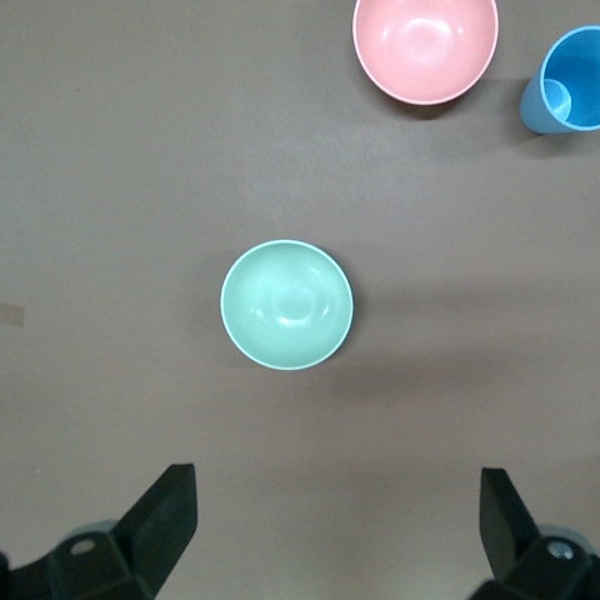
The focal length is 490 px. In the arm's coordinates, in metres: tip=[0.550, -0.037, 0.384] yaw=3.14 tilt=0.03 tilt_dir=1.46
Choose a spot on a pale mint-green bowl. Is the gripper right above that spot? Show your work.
Pale mint-green bowl: pixel (286, 294)
Where the gripper would land: (362, 303)
Gap right in the image ~ -0.084 m
Gap up in the image ~ 0.012 m
Image right, in the arm's axes = (cos(yaw), sin(yaw)) = (cos(3.14), sin(3.14)) = (-1.000, 0.002)
Image up, in the arm's axes = (-sin(yaw), cos(yaw)) = (-0.002, -1.000)
Move = gap right * image right + gap up * image up = -0.084 * (-1.000, 0.002) + 0.012 * (-0.002, -1.000) = (0.084, -0.012) m
Target = tip + move = (0.550, -0.037) + (0.084, -0.012) = (0.634, -0.049) m
Distance to move = sqrt(0.084**2 + (-0.012)**2) = 0.085 m
Lined up (within 0.02 m)? 0.085 >= 0.02, so no
